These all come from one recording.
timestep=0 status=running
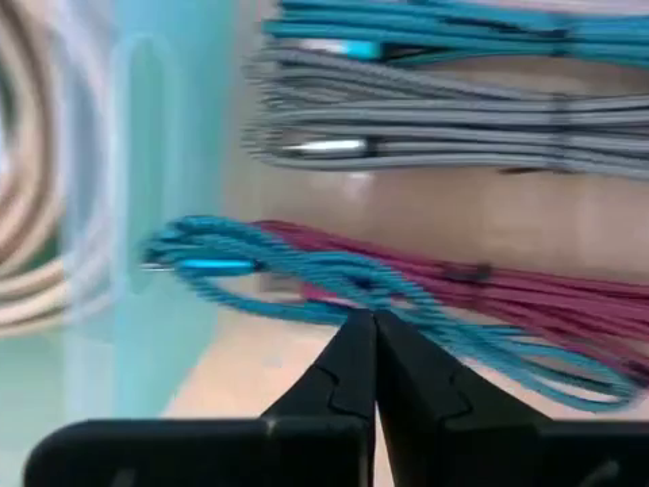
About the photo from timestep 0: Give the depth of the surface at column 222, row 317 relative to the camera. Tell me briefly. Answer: 17.0 centimeters.
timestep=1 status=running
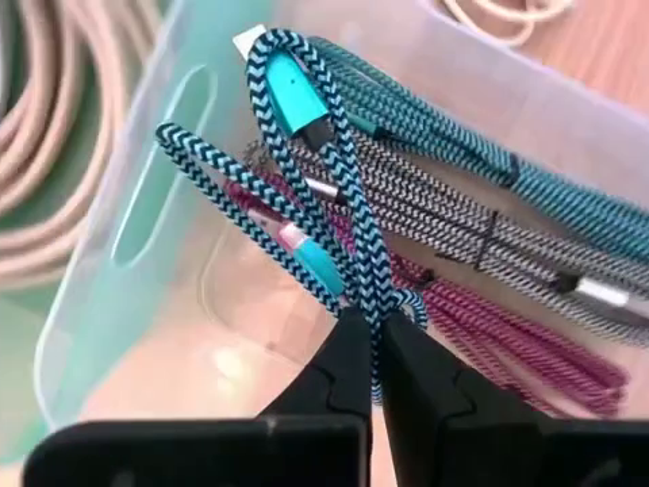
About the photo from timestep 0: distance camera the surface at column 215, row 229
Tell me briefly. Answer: Around 14.3 centimeters.
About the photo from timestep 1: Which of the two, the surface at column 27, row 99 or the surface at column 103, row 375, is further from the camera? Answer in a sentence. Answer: I'd go with the surface at column 103, row 375.
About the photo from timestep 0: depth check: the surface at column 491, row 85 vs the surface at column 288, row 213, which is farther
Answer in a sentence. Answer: The surface at column 288, row 213 is the more distant one.
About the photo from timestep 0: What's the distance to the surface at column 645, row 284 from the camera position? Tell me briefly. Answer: Roughly 13.9 centimeters from the viewpoint.
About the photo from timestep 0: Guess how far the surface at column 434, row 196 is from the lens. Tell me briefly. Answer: Around 14.5 centimeters.
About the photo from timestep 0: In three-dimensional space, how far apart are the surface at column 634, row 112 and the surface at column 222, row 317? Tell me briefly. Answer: Somewhere around 15.1 centimeters.
